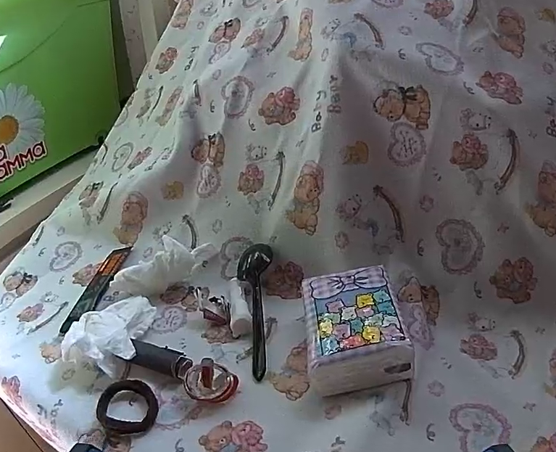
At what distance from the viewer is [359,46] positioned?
28.5 cm

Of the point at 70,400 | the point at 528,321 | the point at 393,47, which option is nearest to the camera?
the point at 70,400

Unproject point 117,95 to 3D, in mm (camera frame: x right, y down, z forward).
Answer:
(-238, -205, 625)

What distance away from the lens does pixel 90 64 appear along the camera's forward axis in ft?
1.816

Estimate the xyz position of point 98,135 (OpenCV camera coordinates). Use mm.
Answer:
(-257, -140, 605)

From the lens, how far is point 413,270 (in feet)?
0.928

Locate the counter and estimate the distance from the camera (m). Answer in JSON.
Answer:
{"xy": [546, 338], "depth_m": 0.241}

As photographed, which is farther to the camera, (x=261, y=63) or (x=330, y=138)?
(x=261, y=63)

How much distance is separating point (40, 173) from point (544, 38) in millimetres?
576

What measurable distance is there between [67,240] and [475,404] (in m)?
0.367

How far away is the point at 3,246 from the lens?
0.448 m

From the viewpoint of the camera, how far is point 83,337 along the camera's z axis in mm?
261

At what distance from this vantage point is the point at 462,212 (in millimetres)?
275

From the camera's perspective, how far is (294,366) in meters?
0.246

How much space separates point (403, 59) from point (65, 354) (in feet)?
0.963

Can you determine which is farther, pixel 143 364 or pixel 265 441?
pixel 143 364

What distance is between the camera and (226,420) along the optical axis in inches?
8.48

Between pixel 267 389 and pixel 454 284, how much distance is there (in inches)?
5.48
